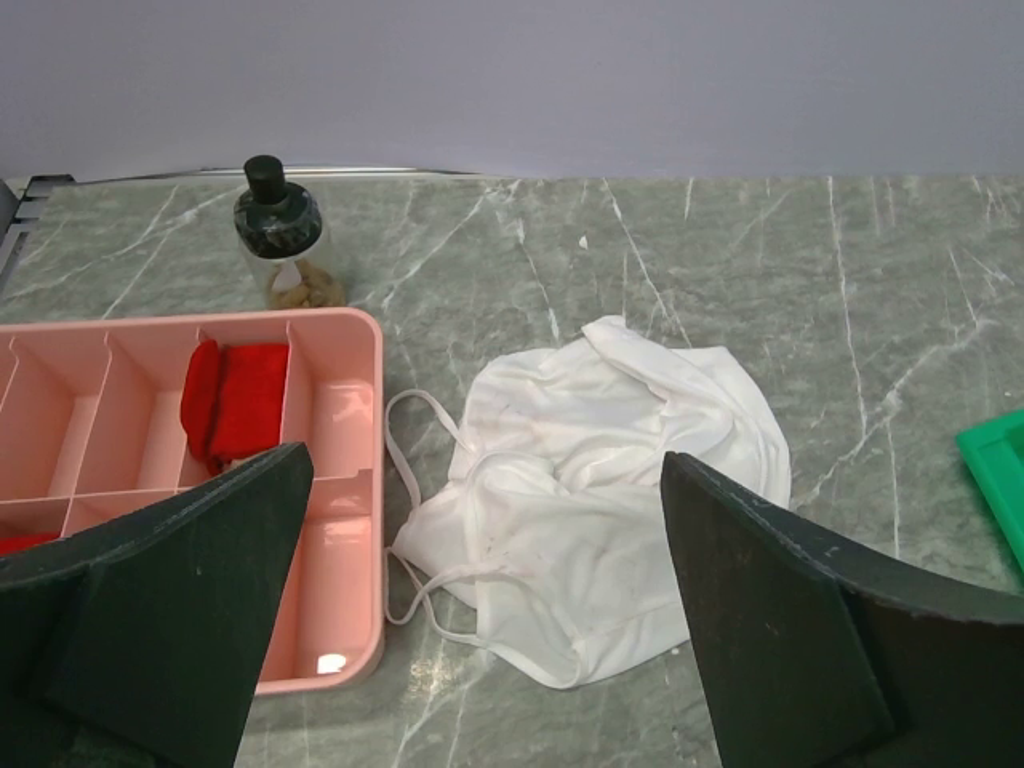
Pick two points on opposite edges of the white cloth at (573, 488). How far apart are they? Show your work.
Actual span ≈ 23.8 cm
Edge pixels: (522, 352), (638, 663)
Span in the image = sqrt((638 - 522)^2 + (663 - 352)^2) = 332 px
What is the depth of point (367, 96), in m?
0.558
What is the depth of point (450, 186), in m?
0.614
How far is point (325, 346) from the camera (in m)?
0.446
